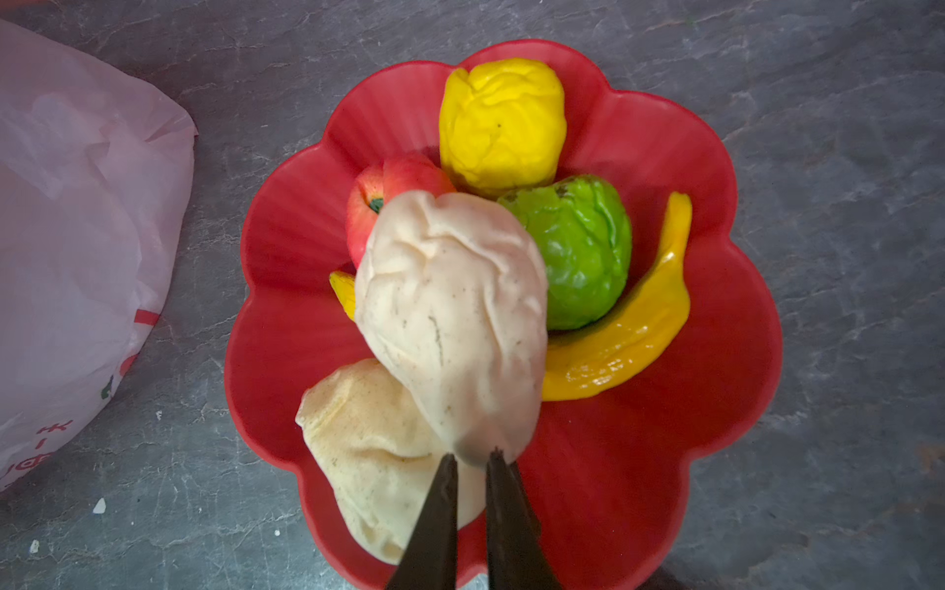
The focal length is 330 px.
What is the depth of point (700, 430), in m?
0.129
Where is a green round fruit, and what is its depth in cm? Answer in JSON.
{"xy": [572, 214], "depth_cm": 13.5}
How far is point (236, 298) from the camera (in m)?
0.234
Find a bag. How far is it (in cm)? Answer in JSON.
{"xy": [96, 138], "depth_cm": 21.3}
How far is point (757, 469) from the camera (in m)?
0.161
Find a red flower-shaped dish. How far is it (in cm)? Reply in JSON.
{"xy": [615, 447], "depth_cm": 14.6}
